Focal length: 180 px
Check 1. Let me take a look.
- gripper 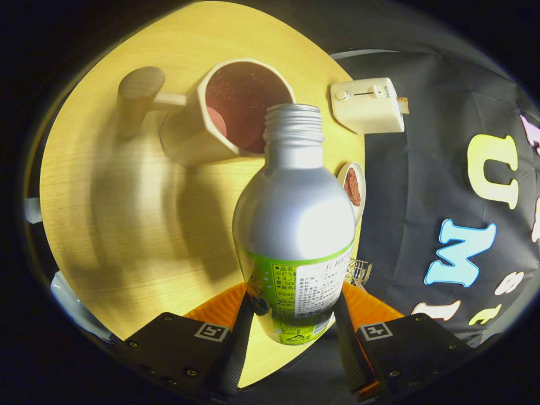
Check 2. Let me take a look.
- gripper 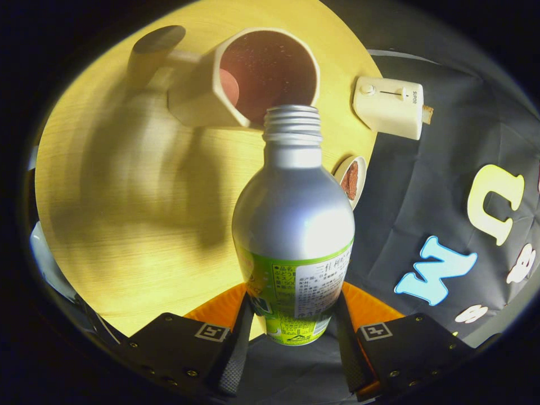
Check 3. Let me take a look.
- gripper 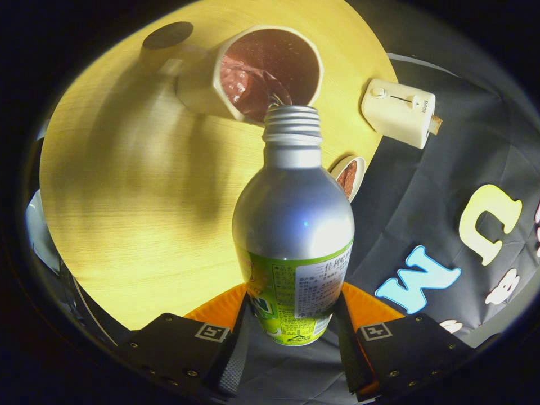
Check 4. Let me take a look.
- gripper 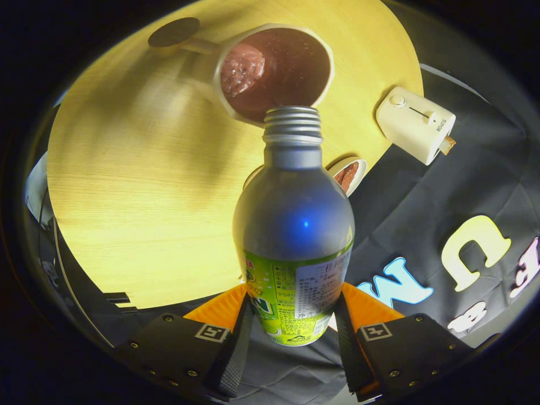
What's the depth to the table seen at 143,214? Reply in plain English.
Relative to the camera, the table seen at 143,214 sits at a depth of 24.7 cm.
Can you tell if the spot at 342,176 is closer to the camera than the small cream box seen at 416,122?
no
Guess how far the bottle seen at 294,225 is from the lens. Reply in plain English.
The bottle seen at 294,225 sits 7.2 cm from the camera.
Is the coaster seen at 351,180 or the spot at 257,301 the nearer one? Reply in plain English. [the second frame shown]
When the coaster seen at 351,180 and the spot at 257,301 are compared by distance to the camera, the closer is the spot at 257,301.
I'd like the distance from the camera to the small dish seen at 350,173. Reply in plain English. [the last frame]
The estimated depth of the small dish seen at 350,173 from the camera is 47.1 cm.
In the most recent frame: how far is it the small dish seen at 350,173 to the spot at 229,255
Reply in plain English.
From the small dish seen at 350,173 to the spot at 229,255 it is 42.7 cm.
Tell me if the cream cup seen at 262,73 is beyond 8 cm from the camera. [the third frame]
yes
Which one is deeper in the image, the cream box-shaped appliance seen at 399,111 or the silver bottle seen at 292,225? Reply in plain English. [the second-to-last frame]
Comparing how far the silver bottle seen at 292,225 and the cream box-shaped appliance seen at 399,111 are from the camera, the farther is the cream box-shaped appliance.
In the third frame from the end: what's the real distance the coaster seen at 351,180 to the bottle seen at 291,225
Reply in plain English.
From the coaster seen at 351,180 to the bottle seen at 291,225 it is 45.6 cm.
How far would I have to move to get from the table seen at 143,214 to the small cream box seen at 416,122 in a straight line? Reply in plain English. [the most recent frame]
Going straight from the table seen at 143,214 to the small cream box seen at 416,122 covers 55.4 cm.
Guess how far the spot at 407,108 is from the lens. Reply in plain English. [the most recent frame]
The spot at 407,108 is at a depth of 26.7 cm.
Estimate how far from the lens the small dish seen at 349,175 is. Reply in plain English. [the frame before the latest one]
From the look of it, the small dish seen at 349,175 is 46.6 cm from the camera.
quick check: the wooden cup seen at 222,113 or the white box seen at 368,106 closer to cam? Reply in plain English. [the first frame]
Of the wooden cup seen at 222,113 and the white box seen at 368,106, the lower depth value goes to the wooden cup.
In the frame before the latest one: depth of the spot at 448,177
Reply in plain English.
From the look of it, the spot at 448,177 is 45.1 cm from the camera.
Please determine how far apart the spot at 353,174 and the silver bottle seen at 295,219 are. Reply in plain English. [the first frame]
The spot at 353,174 and the silver bottle seen at 295,219 sit about 46.2 cm from each other.
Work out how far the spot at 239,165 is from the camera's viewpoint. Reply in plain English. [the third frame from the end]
Looking through the camera, the spot at 239,165 is about 24.6 cm away.
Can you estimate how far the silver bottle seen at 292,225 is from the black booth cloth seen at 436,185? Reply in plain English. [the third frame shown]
Straight-line distance, the black booth cloth seen at 436,185 to the silver bottle seen at 292,225: 75.4 cm.
